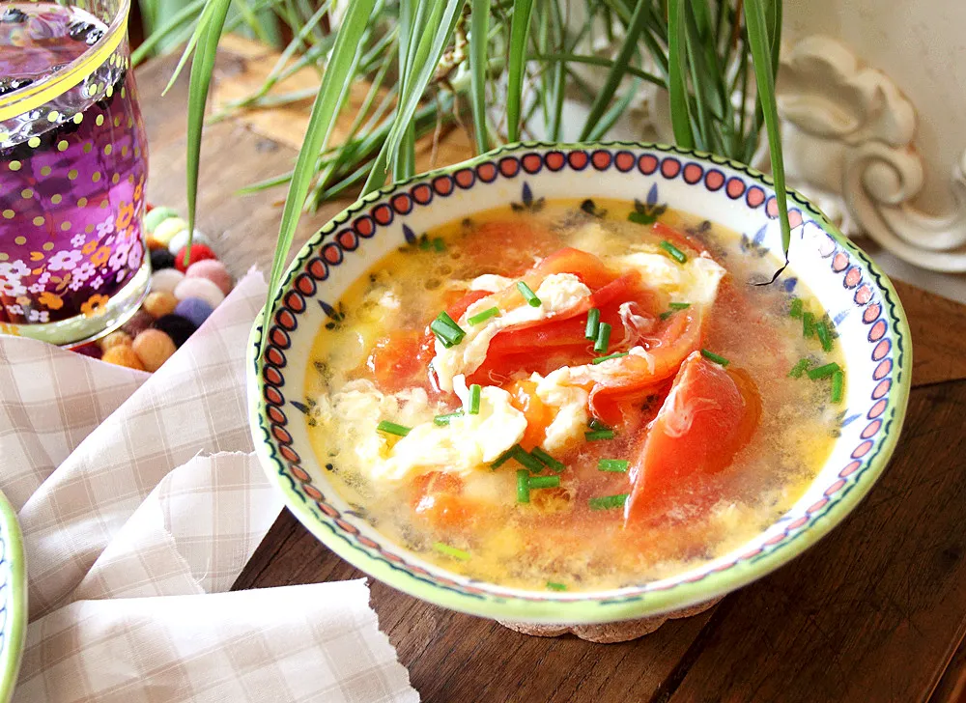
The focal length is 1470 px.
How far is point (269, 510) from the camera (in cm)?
47.5
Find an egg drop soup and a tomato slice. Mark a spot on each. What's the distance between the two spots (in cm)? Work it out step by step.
Egg drop soup: at (576, 393), depth ~ 43.6 cm
Tomato slice: at (693, 432), depth ~ 42.4 cm
Offset in the image plane ~ 3.5 cm
Depth offset = 43.6 - 42.4 = 1.2 cm
Straight-line distance = sqrt(offset in the image plane**2 + depth offset**2) = sqrt(3.5**2 + 1.2**2) = 3.7 cm
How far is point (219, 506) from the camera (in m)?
0.471
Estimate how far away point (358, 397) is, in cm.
45.2
